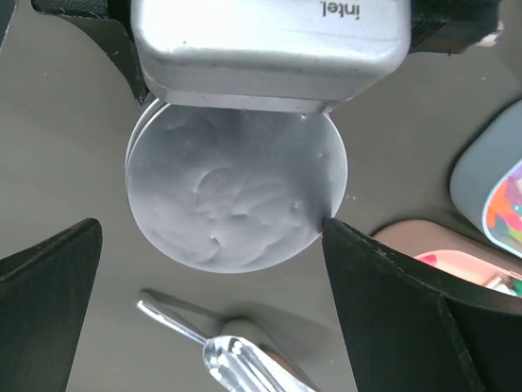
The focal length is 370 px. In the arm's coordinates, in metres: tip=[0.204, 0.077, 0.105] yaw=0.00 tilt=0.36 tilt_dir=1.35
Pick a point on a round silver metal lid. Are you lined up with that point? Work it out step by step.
Round silver metal lid: at (233, 189)
Spot straight below the gripper: (210, 229)
Error right in the picture ~ 0.008 m
Error up in the picture ~ 0.022 m
Picture right, in the arm's axes = (cos(yaw), sin(yaw)) = (cos(0.00), sin(0.00)) = (1.000, 0.000)
Picture up, in the arm's axes = (-sin(yaw), cos(yaw)) = (0.000, 1.000)
Move = error right * picture right + error up * picture up = 0.008 * (1.000, 0.000) + 0.022 * (0.000, 1.000) = (0.008, 0.022) m
New position = tip + move = (0.204, 0.077) + (0.008, 0.022) = (0.212, 0.099) m
Distance to move = sqrt(0.008**2 + 0.022**2) = 0.023 m
Lined up (within 0.02 m)? 0.023 >= 0.02, so no
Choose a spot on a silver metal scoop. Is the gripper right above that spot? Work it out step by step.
Silver metal scoop: at (235, 362)
Spot straight below the gripper: (210, 229)
Error right in the picture ~ 0.025 m
Error up in the picture ~ -0.188 m
Picture right, in the arm's axes = (cos(yaw), sin(yaw)) = (cos(0.00), sin(0.00)) = (1.000, 0.000)
Picture up, in the arm's axes = (-sin(yaw), cos(yaw)) = (0.000, 1.000)
Move = error right * picture right + error up * picture up = 0.025 * (1.000, 0.000) + (-0.188) * (0.000, 1.000) = (0.025, -0.188) m
New position = tip + move = (0.204, 0.077) + (0.025, -0.188) = (0.229, -0.111) m
Distance to move = sqrt(0.025**2 + (-0.188)**2) = 0.190 m
Lined up (within 0.02 m)? 0.190 >= 0.02, so no
